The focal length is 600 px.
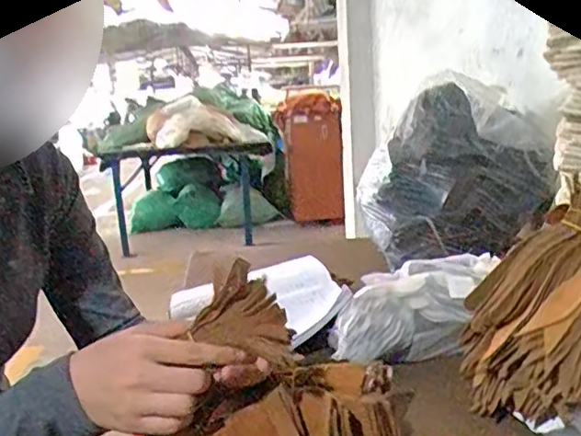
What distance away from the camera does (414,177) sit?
1.126 m

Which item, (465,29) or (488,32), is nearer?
(488,32)

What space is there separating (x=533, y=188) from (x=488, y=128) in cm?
16.0

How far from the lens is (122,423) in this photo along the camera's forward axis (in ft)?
1.526

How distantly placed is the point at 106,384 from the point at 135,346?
3.7cm

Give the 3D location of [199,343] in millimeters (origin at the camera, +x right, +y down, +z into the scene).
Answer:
(-74, 102, 490)

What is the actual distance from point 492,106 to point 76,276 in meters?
0.777

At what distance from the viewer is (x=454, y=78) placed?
1164mm

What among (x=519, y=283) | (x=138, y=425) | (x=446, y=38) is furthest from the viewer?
(x=446, y=38)

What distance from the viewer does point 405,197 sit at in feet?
3.677

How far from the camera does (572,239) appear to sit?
0.587 meters

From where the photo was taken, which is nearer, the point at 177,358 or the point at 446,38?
the point at 177,358

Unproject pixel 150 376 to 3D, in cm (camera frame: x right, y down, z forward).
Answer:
(-11.1, 12.5, 47.5)

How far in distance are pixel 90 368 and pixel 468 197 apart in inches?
31.84

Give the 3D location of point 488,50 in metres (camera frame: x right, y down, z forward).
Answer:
(0.488, -0.414, 1.481)

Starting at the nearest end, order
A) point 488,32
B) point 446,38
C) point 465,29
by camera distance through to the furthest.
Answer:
point 488,32
point 465,29
point 446,38

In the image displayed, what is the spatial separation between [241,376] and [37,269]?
0.293 m

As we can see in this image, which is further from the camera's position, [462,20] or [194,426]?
[462,20]

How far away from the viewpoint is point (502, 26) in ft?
4.611

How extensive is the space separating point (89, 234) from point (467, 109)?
737 millimetres

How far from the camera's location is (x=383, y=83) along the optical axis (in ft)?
8.727

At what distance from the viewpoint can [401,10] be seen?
2357 mm

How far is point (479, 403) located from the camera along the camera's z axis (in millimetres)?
597
